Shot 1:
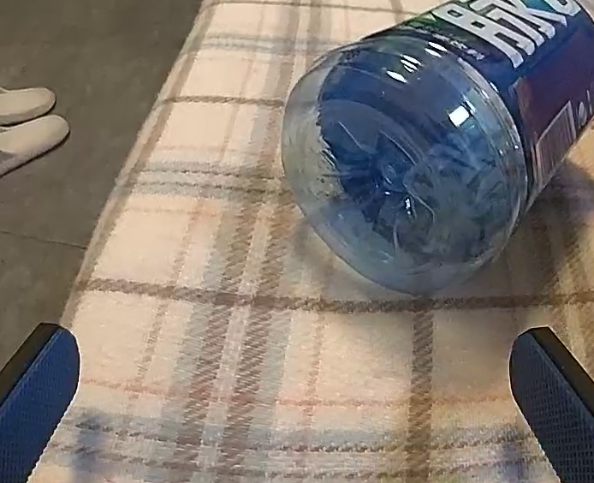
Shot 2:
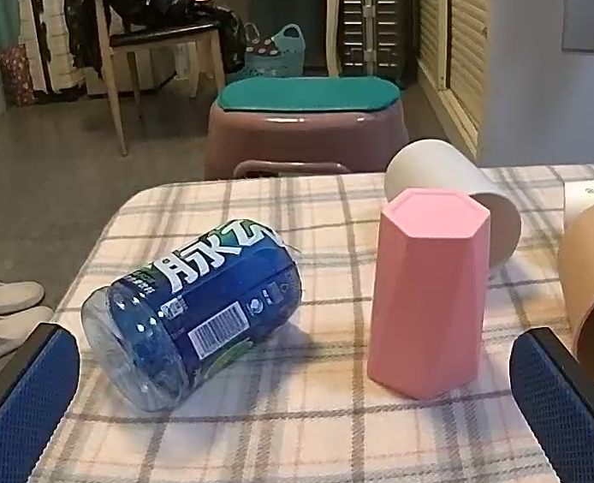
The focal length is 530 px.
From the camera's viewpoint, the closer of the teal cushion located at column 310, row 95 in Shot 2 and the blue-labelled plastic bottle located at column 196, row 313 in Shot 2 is the blue-labelled plastic bottle.
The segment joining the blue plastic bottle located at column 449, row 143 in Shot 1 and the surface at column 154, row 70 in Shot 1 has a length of 110.8 cm.
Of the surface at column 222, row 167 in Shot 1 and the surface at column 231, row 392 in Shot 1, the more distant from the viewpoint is the surface at column 222, row 167 in Shot 1.
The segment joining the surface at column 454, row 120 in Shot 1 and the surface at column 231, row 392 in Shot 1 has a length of 8.6 cm.
